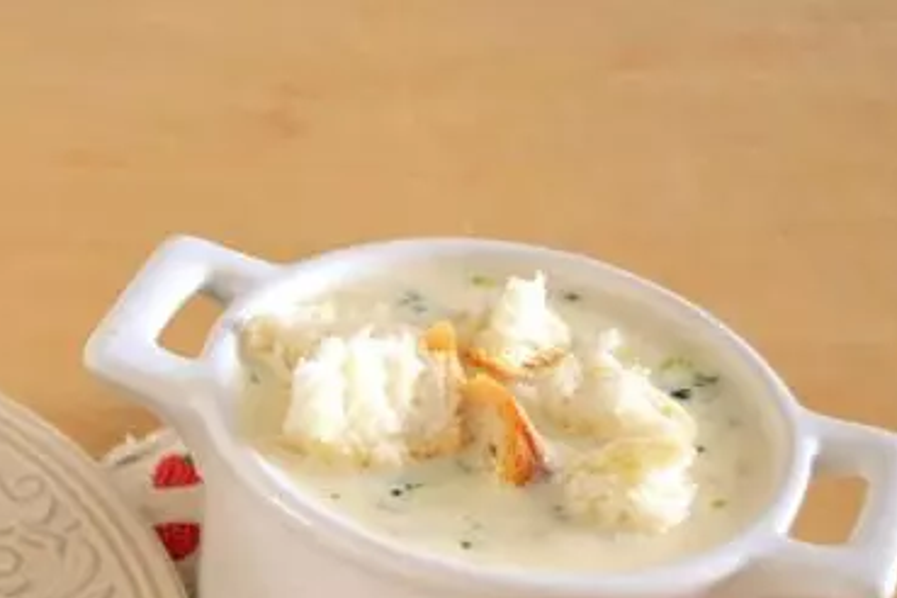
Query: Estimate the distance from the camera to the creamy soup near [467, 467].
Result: approximately 23.2 inches
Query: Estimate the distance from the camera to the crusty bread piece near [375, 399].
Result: approximately 23.1 inches
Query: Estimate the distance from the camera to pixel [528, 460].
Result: approximately 22.9 inches
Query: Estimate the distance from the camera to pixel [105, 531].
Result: approximately 25.7 inches
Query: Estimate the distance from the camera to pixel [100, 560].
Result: approximately 25.5 inches
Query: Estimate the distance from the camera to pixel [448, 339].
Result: approximately 23.5 inches
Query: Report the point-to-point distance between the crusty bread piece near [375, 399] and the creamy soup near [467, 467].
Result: approximately 0.8 inches
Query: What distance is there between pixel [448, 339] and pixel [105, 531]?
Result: approximately 3.5 inches
